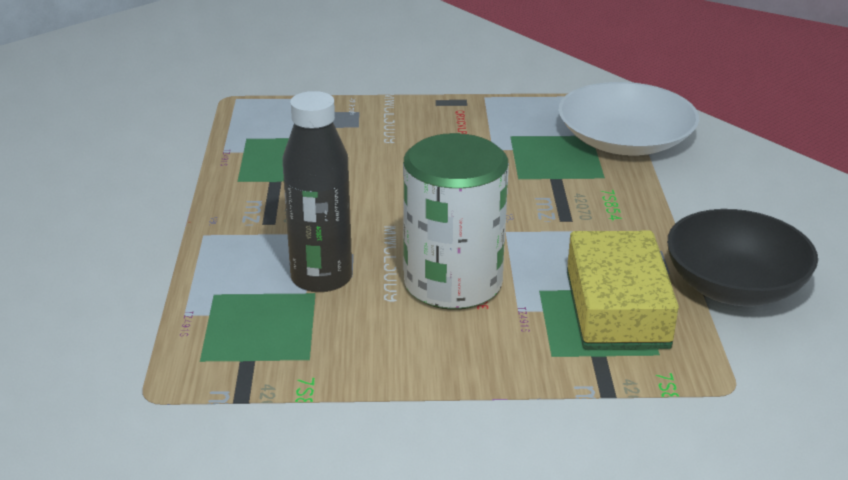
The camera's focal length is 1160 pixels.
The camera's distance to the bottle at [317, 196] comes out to 818 millimetres.
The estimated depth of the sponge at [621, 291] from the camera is 802 millimetres.
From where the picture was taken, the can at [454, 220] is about 799 millimetres away.
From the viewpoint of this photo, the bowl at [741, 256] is 896 millimetres away.
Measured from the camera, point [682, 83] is 3066 millimetres away.
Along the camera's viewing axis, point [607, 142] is 1003 millimetres out.
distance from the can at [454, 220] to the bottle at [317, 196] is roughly 99 millimetres
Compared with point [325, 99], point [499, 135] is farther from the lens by 265 millimetres.
